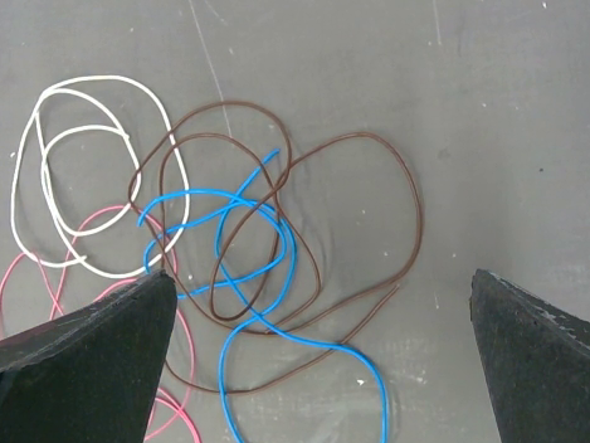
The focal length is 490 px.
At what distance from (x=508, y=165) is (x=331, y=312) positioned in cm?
11.1

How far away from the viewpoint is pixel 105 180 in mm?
316

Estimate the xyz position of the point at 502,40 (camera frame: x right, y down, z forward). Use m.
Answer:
(0.098, -0.085, 0.222)

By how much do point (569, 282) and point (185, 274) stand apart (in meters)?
0.198

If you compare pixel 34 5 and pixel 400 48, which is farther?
pixel 34 5

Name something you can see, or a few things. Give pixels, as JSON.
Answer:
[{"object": "dark brown cable", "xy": [361, 135]}, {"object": "white cable", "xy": [68, 95]}, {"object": "blue cable", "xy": [310, 341]}, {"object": "pink cable", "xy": [1, 282]}]

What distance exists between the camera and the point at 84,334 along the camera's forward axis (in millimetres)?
99

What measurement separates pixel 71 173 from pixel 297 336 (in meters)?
0.186

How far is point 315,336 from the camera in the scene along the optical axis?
0.251 m

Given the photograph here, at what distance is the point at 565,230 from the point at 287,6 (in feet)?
0.607

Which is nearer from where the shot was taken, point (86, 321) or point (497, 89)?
point (86, 321)

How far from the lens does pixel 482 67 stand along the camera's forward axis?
0.739 feet

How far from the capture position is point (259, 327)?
10.39 inches

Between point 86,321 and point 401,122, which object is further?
point 401,122

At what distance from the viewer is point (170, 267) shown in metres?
0.290

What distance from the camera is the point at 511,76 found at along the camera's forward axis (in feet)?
0.720

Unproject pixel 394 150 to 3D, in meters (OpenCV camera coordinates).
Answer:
(0.049, -0.035, 0.240)

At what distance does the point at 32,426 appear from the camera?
82 mm
